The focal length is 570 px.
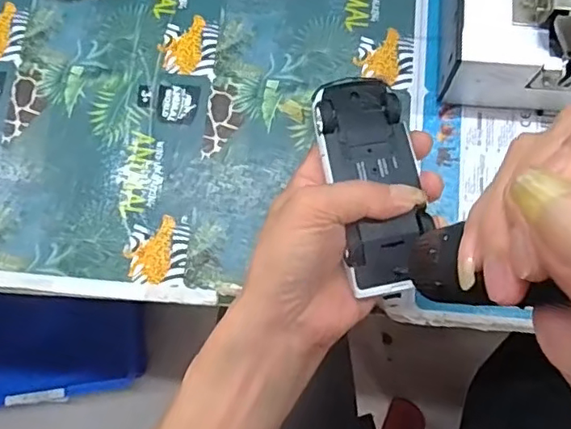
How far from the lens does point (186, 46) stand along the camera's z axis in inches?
15.84

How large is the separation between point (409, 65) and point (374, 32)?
35 millimetres

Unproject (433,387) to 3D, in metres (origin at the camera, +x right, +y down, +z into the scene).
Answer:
(0.263, 0.298, 1.032)

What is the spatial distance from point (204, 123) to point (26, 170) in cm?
12.6

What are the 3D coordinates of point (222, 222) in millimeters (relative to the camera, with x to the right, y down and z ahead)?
(-41, 3, 384)

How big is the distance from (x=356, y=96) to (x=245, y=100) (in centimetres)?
9.0

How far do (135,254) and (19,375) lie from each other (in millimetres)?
904

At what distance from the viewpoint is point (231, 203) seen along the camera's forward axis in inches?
15.13

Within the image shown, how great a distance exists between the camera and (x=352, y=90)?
340 millimetres

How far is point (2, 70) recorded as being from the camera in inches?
16.24

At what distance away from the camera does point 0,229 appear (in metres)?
0.401

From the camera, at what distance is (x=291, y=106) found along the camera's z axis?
0.389 m

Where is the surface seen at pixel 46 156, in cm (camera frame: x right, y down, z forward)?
(-16.4, -4.3, 40.4)

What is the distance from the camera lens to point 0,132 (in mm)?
407

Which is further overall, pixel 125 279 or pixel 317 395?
pixel 317 395

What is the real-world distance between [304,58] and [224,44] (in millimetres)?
58

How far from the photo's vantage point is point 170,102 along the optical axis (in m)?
0.398

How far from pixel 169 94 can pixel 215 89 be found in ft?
0.108

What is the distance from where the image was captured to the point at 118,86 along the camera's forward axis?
40.3 cm

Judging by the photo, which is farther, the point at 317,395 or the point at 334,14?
the point at 317,395
